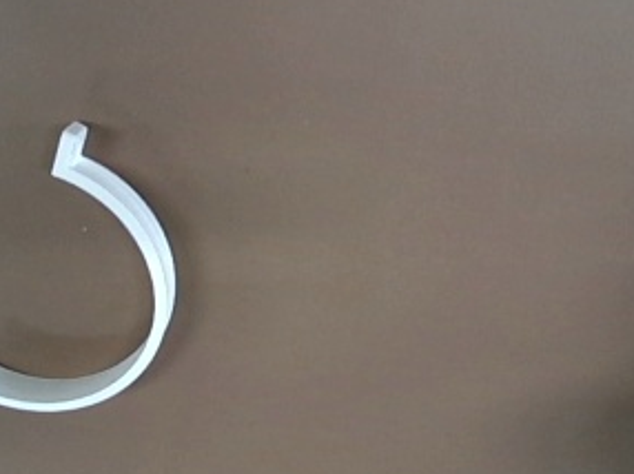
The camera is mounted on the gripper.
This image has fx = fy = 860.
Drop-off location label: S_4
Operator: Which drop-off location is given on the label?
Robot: S_4
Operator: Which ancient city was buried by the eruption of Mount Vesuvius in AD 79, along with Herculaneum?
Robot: Pompeii was buried by that eruption.
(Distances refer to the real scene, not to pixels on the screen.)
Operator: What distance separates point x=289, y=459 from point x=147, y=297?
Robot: roughly 13.5 cm
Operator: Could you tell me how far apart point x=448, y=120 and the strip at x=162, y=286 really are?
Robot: roughly 18.0 cm
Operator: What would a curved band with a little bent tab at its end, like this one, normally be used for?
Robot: It looks like a clip or bracket, which would normally be used to hold something round in place, though I can't be sure.
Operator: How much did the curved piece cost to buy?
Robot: The photo can't tell me that.
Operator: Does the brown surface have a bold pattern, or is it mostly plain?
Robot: Mostly plain
